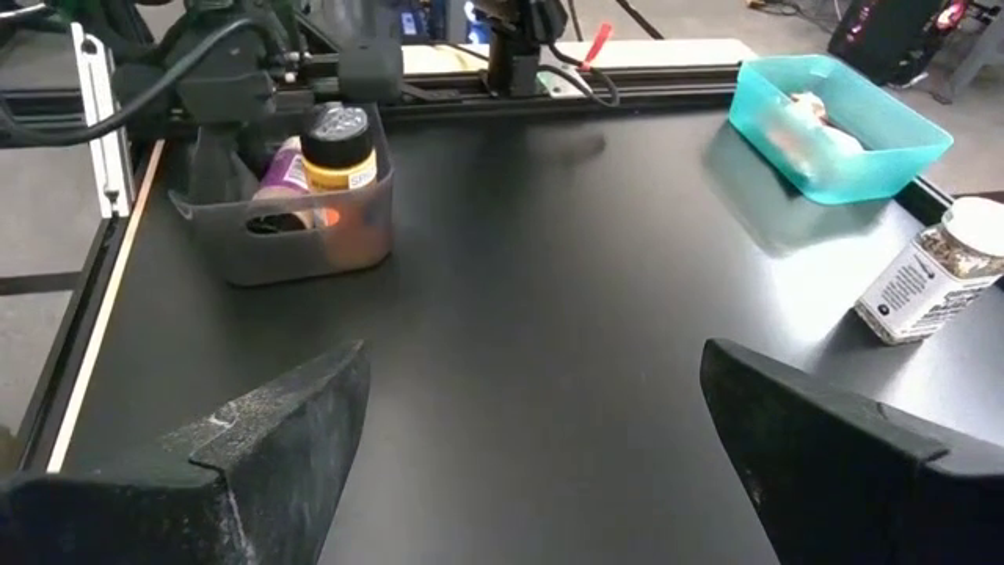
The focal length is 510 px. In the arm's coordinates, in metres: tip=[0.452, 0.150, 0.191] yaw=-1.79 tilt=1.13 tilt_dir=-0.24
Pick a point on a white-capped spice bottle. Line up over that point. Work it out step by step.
White-capped spice bottle: pixel (946, 267)
Where the gripper would land: below the image
Error right in the image ≈ 0.287 m
Error up in the image ≈ 0.174 m
Image right, in the arm's axes = (cos(yaw), sin(yaw)) = (cos(-1.79), sin(-1.79)) = (-0.217, -0.976)
Image up, in the arm's axes = (-sin(yaw), cos(yaw)) = (0.976, -0.217)
Move = error right × image right + error up × image up = 0.287 × (-0.217, -0.976) + 0.174 × (0.976, -0.217) = (0.108, -0.318) m
Target = tip + move = (0.452, 0.150) + (0.108, -0.318) = (0.560, -0.168) m
Distance to move = √(0.108² + (-0.318)²) = 0.336 m
Lined up already (within 0.02 m)? 0.336 ≥ 0.02, so no
